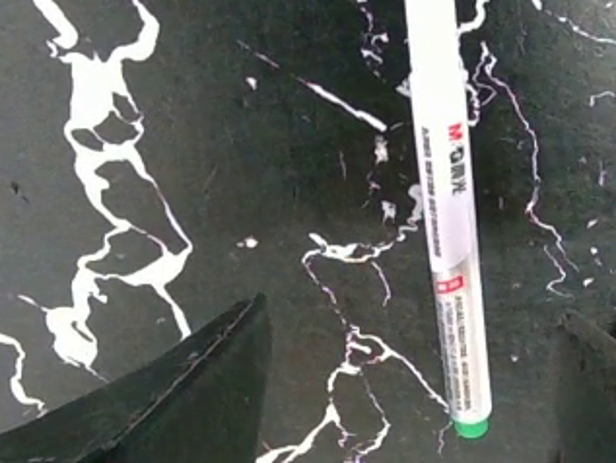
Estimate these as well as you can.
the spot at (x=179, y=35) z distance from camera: 14.1 cm.
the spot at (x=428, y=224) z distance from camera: 15.1 cm.
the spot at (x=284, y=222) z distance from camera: 16.6 cm.
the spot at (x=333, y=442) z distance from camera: 21.2 cm.
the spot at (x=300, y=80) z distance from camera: 14.3 cm.
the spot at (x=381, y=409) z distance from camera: 20.1 cm.
